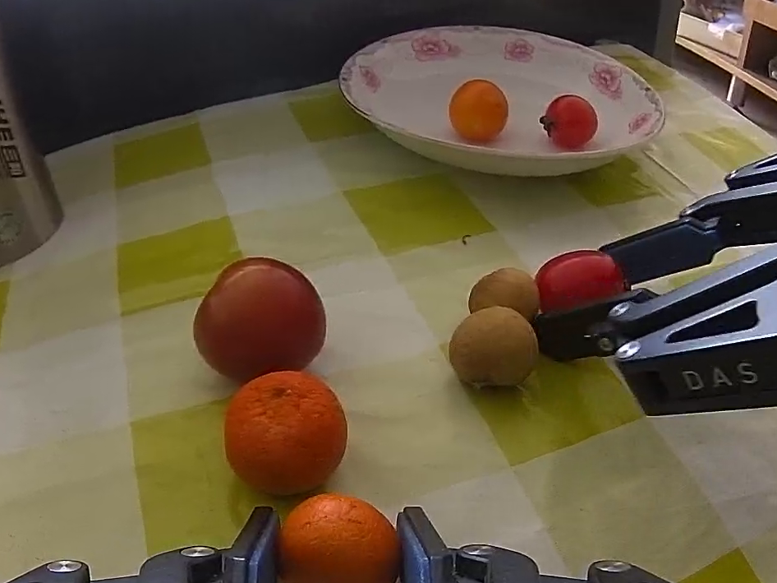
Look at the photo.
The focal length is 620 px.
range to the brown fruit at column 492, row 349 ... 19.4cm
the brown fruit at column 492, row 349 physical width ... 3.0cm
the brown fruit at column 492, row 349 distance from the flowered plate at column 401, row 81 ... 23.2cm
